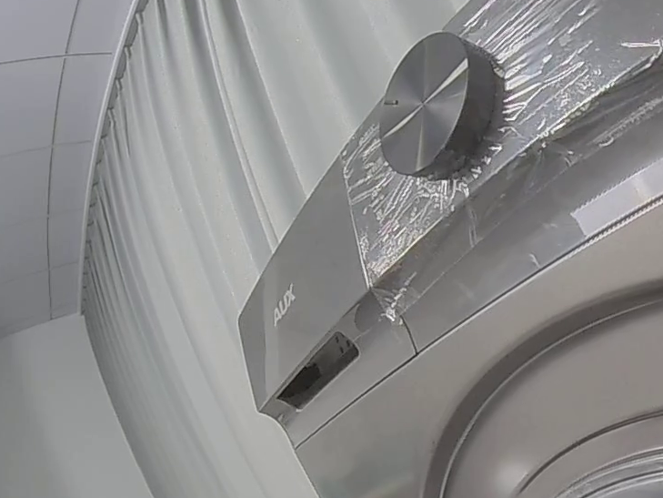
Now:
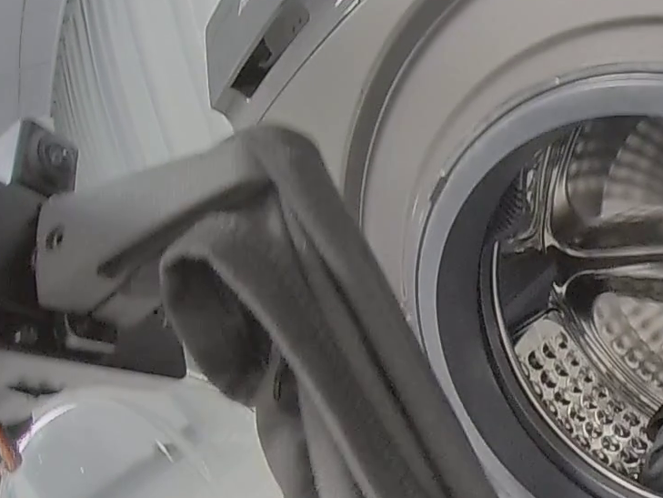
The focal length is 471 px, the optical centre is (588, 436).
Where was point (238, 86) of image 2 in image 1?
[287, 397]
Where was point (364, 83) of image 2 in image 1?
[431, 435]
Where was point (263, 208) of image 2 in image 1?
moved
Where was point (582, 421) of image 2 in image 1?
out of view
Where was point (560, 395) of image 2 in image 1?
out of view
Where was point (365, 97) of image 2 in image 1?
[434, 448]
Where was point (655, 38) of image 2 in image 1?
out of view
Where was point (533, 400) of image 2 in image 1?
out of view
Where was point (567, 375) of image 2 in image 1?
out of view
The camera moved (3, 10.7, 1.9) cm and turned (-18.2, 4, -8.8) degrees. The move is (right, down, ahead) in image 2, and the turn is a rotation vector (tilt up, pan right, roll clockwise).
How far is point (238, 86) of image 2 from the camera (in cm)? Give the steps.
In image 1: (287, 397)
Lens distortion: too large to triangulate
Depth ≈ 25.2 cm
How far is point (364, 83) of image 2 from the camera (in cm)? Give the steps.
In image 1: (431, 435)
Lens distortion: too large to triangulate
Depth ≈ 21.3 cm
